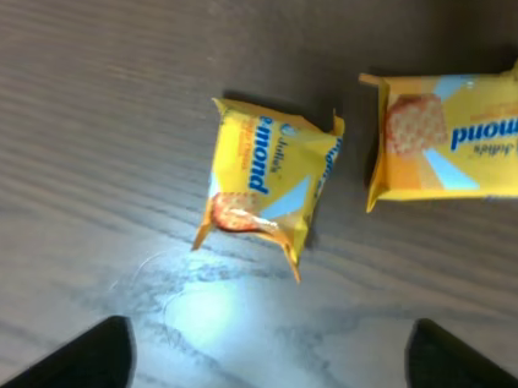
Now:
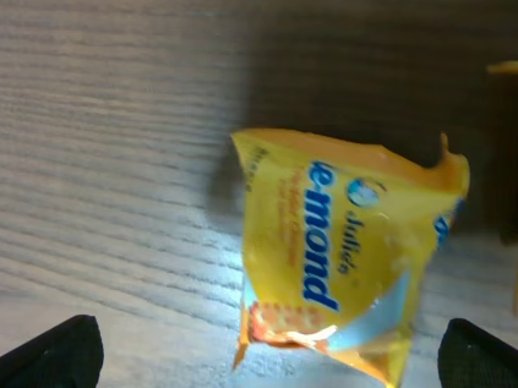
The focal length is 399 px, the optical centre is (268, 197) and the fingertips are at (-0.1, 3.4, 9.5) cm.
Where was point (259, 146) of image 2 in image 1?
[229, 104]
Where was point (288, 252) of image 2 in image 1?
[242, 161]
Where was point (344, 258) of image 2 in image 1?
[274, 163]
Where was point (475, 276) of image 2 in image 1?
[349, 209]
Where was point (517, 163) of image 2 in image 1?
[375, 138]
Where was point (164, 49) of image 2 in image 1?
[174, 44]
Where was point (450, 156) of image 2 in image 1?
[336, 118]
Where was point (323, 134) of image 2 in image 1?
[269, 107]
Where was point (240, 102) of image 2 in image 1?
[220, 84]
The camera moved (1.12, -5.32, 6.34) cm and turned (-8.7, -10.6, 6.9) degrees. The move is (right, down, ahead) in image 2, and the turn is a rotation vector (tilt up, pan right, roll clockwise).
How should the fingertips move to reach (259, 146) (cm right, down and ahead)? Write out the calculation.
In image 1: (229, 104)
Lens distortion: small
Corrected for the turn = (229, 104) rotated by (8.7, 10.6, -6.9) degrees = (288, 39)
Parallax in y = 39 - 146 = -107 px
Pixels from centre = 39 - 197 = -158 px
Depth = (focal length · move down - pixels from centre · move ahead) / parallax = (399 · (-5.32) - (-158) · 6.34) / (-107) = (-2122.68 - (-1001.72)) / (-107) = -1120.96 / (-107) = 10.5 cm
Right of the camera = (x - centre x) · depth / focal length = (259 - 268) · 10.5 / 399 = -0.2 cm
Down from the camera = (y - centre y) · depth / focal length = (146 - 197) · 10.5 / 399 = -1.3 cm
Offset = (right, down, depth) - fingertips = (-0.2, -1.3, 10.5) - (-0.1, 3.4, 9.5) = (-0.1, -4.7, 1.0) cm
Would the fingertips close on that exact spot? no
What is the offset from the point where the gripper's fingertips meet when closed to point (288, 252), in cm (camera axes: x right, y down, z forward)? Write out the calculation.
In image 1: (242, 161)
Lens distortion: small
Corrected for the turn = (242, 161) rotated by (8.7, 10.6, -6.9) degrees = (308, 97)
Parallax in y = 97 - 252 = -155 px
Pixels from centre = 97 - 197 = -100 px
Depth = (focal length · move down - pixels from centre · move ahead) / parallax = (399 · (-5.32) - (-100) · 6.34) / (-155) = (-2122.68 - (-634)) / (-155) = -1488.68 / (-155) = 9.6 cm
Right of the camera = (x - centre x) · depth / focal length = (288 - 268) · 9.6 / 399 = 0.5 cm
Down from the camera = (y - centre y) · depth / focal length = (252 - 197) · 9.6 / 399 = 1.3 cm
Offset = (right, down, depth) - fingertips = (0.5, 1.3, 9.6) - (-0.1, 3.4, 9.5) = (0.6, -2.1, 0.1) cm
Would the fingertips close on that exact spot? maybe
